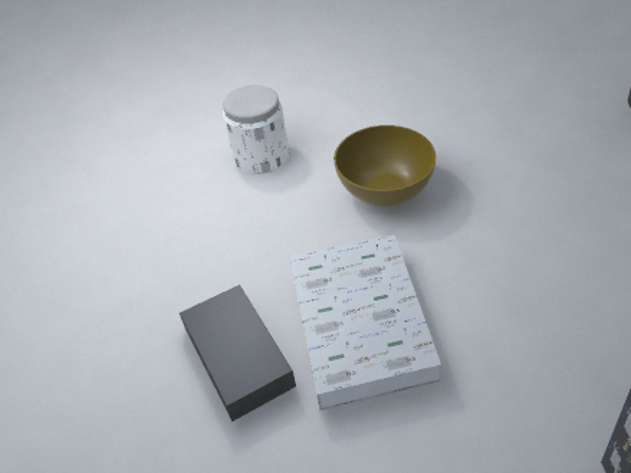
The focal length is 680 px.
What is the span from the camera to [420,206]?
3.190ft

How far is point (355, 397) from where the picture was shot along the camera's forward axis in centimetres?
77.0

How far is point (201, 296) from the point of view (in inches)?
35.48

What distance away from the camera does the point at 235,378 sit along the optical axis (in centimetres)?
77.3

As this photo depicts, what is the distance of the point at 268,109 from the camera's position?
98.1 cm

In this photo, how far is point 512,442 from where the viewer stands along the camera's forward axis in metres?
0.718

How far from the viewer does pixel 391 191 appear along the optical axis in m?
0.911

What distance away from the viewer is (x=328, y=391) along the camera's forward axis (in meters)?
0.747

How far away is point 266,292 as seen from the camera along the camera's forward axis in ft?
2.934

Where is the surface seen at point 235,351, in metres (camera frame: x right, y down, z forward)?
(-0.089, 0.129, 0.798)

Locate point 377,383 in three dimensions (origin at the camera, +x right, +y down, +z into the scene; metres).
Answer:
(0.069, 0.160, 0.758)
